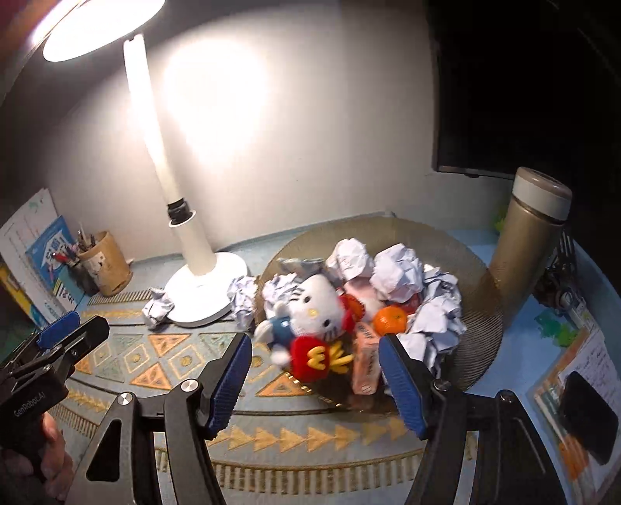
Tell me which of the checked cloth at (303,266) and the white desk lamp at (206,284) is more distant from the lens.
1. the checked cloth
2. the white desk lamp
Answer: 2. the white desk lamp
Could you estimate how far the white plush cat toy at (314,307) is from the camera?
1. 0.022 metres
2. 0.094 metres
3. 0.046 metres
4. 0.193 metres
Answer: 4. 0.193 metres
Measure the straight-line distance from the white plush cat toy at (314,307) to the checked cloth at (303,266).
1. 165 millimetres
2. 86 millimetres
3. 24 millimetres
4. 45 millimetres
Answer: 4. 45 millimetres
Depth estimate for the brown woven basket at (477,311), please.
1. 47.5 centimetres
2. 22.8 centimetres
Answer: 2. 22.8 centimetres
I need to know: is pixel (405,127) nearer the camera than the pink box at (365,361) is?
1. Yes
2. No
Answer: 2. No
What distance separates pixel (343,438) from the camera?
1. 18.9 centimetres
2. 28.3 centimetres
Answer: 1. 18.9 centimetres
